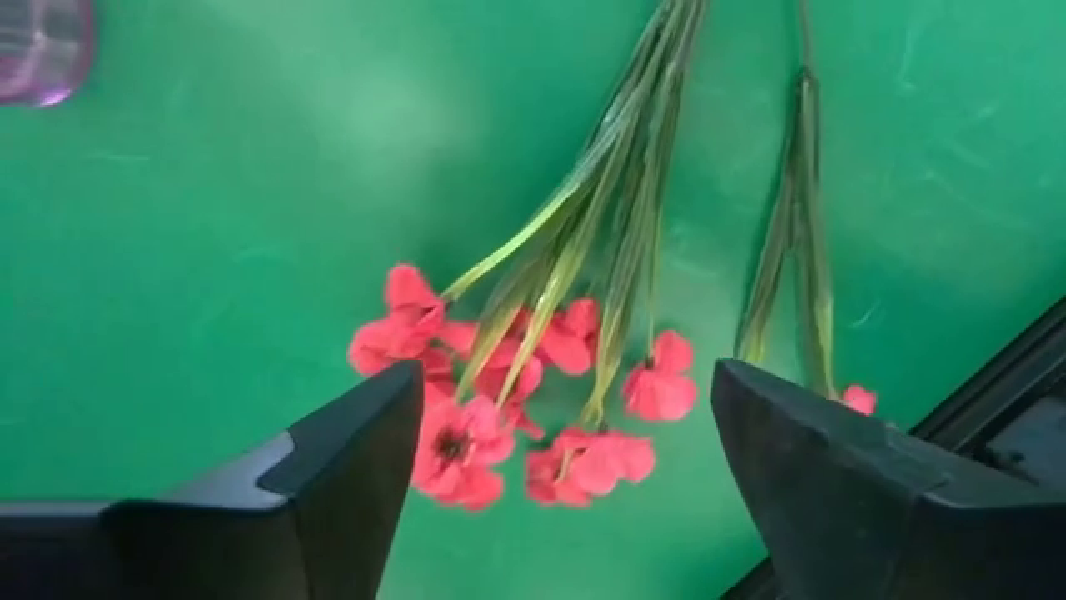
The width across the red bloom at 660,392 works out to 32 mm.
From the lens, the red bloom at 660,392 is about 198 mm away.
